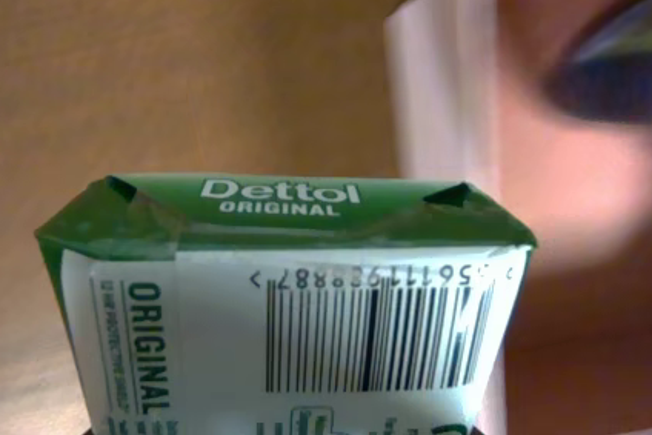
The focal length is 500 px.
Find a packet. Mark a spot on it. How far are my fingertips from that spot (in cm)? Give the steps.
Where the fingertips would meet: pixel (281, 422), depth ≈ 9.5 cm
Packet: pixel (286, 305), depth ≈ 5.3 cm
Ahead = object depth - fingertip depth = 5.3 - 9.5 = -4.2 cm
Right of the fingertips ≈ 0.1 cm
Down from the fingertips ≈ -2.7 cm
Total distance = √(ahead² + right² + down²) = √((-4.2)² + 0.1² + (-2.7)²) = 5.0 cm
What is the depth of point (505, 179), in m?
0.257
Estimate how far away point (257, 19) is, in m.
0.232
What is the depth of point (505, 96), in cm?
24.4
